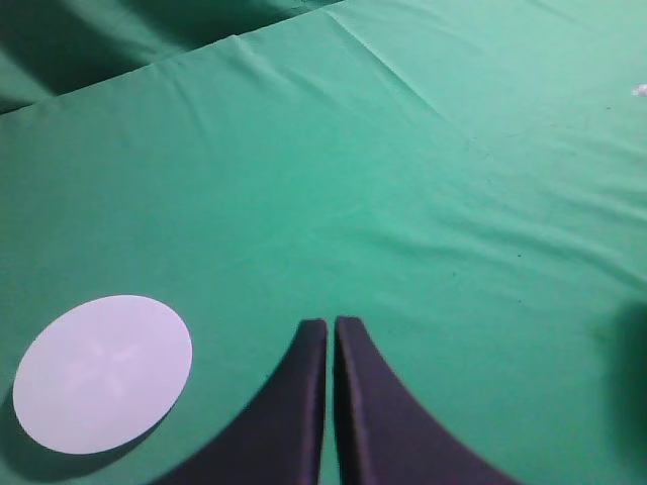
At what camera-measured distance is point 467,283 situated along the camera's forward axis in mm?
370

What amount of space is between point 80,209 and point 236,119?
0.593 ft

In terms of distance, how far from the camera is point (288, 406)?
0.259 feet

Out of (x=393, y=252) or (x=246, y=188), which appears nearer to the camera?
(x=393, y=252)

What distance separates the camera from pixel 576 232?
389mm

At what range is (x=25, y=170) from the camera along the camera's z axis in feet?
1.723

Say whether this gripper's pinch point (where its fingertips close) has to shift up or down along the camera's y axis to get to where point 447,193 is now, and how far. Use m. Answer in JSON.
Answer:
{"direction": "up", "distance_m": 0.059}

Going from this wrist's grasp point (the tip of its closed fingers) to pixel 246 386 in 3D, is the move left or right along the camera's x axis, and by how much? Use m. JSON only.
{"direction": "left", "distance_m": 0.055}

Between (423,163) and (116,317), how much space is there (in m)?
0.291

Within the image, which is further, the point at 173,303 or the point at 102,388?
the point at 173,303

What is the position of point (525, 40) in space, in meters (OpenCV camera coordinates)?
(0.230, -0.211, 0.574)

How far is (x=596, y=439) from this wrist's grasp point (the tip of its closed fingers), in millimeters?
250

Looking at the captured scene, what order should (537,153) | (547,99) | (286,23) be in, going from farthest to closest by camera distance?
(286,23)
(547,99)
(537,153)

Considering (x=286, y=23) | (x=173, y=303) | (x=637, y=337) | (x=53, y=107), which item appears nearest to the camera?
(x=637, y=337)

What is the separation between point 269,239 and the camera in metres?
0.421

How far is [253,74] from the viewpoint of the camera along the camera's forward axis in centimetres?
59.6

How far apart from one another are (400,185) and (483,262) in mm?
105

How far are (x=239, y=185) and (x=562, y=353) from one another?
0.990ft

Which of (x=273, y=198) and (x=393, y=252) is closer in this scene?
(x=393, y=252)

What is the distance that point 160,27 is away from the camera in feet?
2.143

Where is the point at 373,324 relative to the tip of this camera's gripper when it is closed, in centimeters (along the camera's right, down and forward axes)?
(3.3, 4.0, 23.7)

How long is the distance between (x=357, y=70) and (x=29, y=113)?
39.1 centimetres

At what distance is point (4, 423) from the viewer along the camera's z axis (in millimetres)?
341

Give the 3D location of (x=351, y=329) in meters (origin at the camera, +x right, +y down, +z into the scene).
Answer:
(0.006, 0.023, 0.109)

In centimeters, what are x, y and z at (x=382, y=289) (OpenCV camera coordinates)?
(4.4, 4.9, 37.6)

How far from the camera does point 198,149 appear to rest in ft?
1.689

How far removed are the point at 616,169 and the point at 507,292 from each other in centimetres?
16.4
